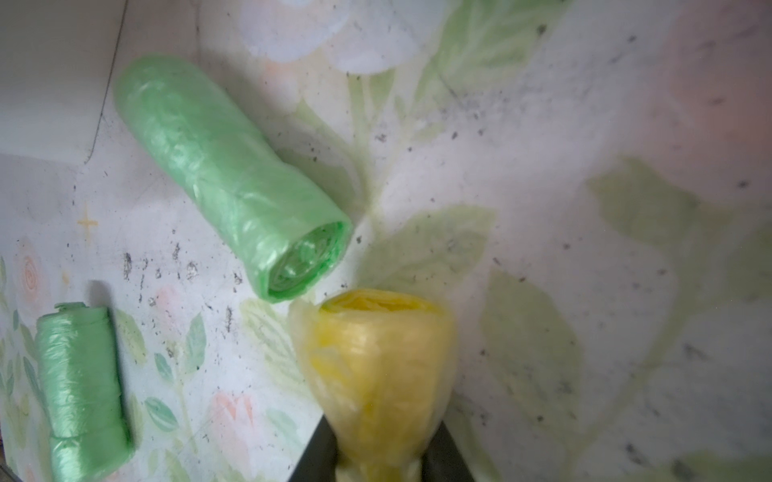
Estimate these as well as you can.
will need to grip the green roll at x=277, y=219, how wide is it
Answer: 3.3 cm, roughly.
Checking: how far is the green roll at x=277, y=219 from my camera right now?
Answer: It's about 8.1 cm away.
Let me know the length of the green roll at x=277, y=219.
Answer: 10.5 cm, roughly.
